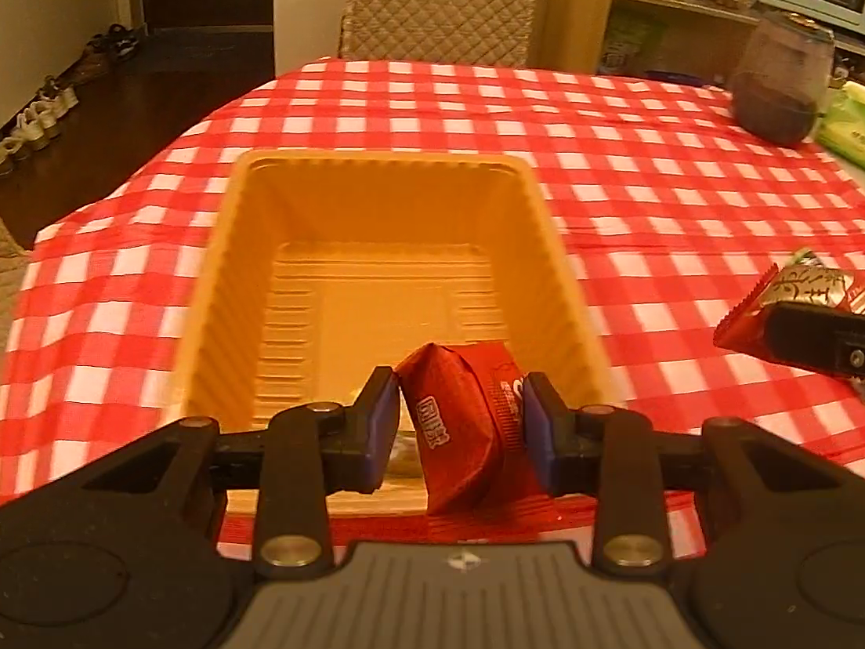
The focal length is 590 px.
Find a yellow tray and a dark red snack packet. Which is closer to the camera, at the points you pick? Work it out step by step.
Yellow tray: at (341, 263), depth ≈ 41.9 cm
Dark red snack packet: at (815, 284), depth ≈ 17.5 cm
Comparison: 17.5 < 41.9
Closer to the camera: dark red snack packet
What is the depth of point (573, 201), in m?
0.522
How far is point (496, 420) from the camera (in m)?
0.137
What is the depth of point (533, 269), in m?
0.367
